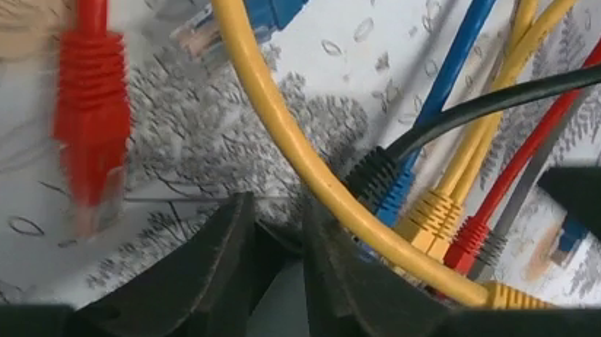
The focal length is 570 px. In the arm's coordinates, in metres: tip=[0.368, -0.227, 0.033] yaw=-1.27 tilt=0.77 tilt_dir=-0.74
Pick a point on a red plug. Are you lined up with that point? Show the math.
Red plug: pixel (94, 111)
Going straight down, the gripper lands at: (245, 186)
Gap right in the image ≈ -0.041 m
Gap up in the image ≈ 0.038 m
Image right, in the arm's axes = (cos(yaw), sin(yaw)) = (cos(-1.27), sin(-1.27)) = (0.296, -0.955)
Image up, in the arm's axes = (-sin(yaw), cos(yaw)) = (0.955, 0.296)
Move = gap right × image right + gap up × image up = -0.041 × (0.296, -0.955) + 0.038 × (0.955, 0.296) = (0.024, 0.050) m
Goal = tip + move = (0.368, -0.227) + (0.024, 0.050) = (0.392, -0.177) m
Length of the move = √(0.024² + 0.050²) = 0.055 m
Lined up (within 0.02 m)? 0.055 ≥ 0.02, so no
